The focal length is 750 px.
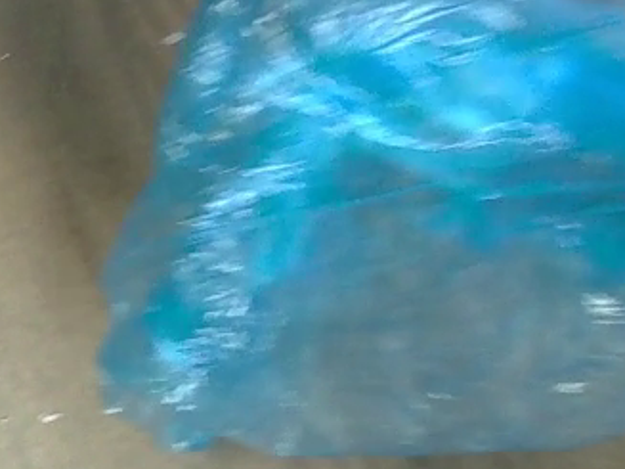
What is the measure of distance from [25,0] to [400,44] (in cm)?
18.7

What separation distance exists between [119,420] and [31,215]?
8.5 centimetres

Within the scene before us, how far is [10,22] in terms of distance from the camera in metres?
0.308

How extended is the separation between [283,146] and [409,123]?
34 mm

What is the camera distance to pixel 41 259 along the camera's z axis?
26.7 centimetres

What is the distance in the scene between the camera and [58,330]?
0.257 m

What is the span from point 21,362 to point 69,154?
0.082 m

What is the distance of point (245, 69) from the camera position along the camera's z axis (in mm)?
205

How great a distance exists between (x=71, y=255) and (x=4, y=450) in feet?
0.238

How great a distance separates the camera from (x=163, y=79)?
29.8cm

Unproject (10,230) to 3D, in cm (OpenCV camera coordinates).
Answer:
(-11.2, -0.1, 27.1)

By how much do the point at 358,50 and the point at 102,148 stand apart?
12.8 centimetres

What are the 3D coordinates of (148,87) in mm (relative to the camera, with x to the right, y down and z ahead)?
(-65, -57, 297)

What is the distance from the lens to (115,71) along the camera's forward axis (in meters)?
0.299

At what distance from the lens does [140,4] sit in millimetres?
312

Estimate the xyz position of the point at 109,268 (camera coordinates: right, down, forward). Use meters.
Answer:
(-0.073, 0.013, 0.266)

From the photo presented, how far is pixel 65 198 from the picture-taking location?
27.7cm

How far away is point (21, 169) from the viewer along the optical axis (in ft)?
0.924
